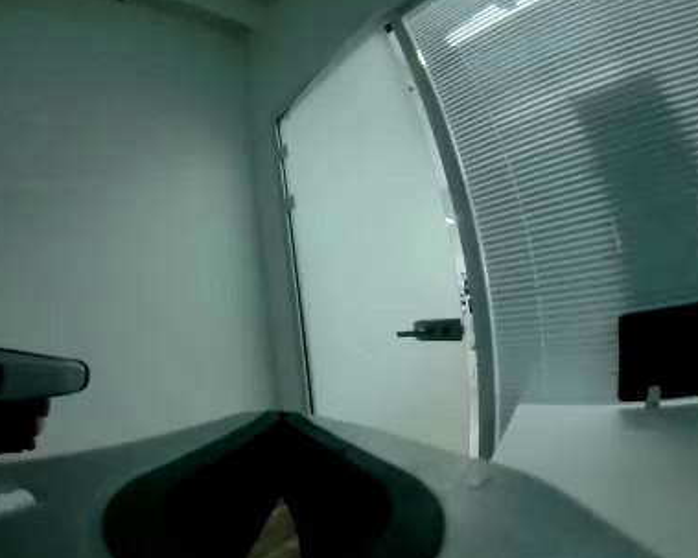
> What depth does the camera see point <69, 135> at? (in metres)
0.891
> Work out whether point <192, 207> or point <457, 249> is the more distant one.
point <192, 207>
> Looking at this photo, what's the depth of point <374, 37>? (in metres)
1.092
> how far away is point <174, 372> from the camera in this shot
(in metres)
1.185
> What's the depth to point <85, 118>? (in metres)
0.955
